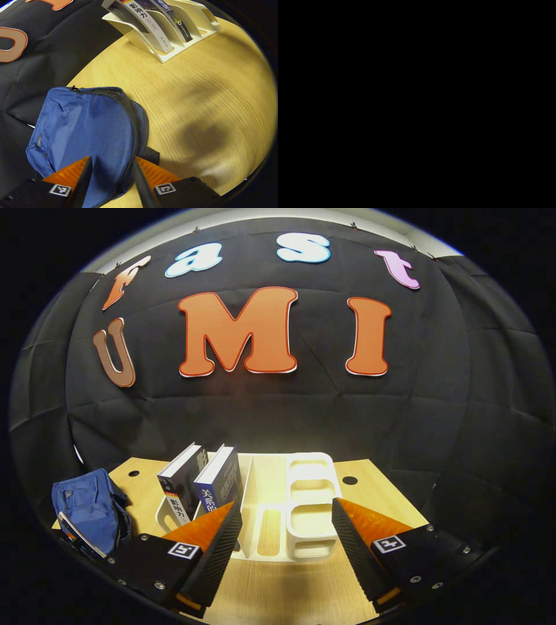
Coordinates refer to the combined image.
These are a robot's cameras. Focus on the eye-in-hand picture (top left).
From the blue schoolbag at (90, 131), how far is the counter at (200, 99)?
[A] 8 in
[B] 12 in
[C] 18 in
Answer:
A
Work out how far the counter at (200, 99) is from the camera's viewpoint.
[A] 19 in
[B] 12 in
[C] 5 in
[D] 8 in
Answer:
D
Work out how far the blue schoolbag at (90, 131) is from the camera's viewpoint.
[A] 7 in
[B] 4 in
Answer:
A
